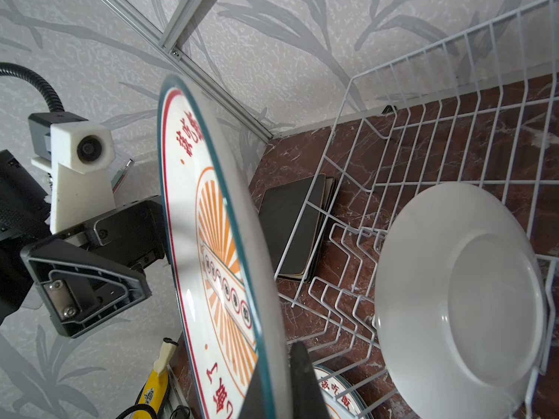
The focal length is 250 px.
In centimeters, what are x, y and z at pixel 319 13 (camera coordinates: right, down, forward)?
(7.3, -33.4, 45.5)

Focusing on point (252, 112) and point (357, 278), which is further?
point (252, 112)

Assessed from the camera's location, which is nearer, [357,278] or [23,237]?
[23,237]

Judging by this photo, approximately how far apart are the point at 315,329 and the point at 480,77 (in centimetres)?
48.3

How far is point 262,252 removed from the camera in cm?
6.5

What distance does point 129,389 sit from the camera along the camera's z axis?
72.1 cm

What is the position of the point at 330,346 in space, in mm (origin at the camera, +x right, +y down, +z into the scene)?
(79, 201, 395)

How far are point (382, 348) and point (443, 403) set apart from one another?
5.8 centimetres

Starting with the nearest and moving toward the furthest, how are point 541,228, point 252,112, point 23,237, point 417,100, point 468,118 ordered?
point 23,237 → point 541,228 → point 468,118 → point 417,100 → point 252,112

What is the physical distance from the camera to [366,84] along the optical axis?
0.545 metres

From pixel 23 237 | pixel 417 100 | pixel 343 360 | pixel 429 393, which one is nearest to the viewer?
pixel 429 393

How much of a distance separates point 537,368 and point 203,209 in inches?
10.52

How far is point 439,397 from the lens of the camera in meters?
0.188

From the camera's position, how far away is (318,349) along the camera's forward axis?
0.407 metres

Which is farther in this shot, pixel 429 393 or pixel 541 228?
pixel 541 228

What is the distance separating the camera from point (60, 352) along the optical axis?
623mm

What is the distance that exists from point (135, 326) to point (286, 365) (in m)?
0.821

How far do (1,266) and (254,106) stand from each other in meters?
0.692

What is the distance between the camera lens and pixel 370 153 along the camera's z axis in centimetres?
51.1

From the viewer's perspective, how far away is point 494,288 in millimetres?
201

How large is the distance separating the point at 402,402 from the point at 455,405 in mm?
141

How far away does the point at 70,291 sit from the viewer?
0.173 meters

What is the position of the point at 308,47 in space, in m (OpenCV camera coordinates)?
(0.060, -0.319, 0.528)
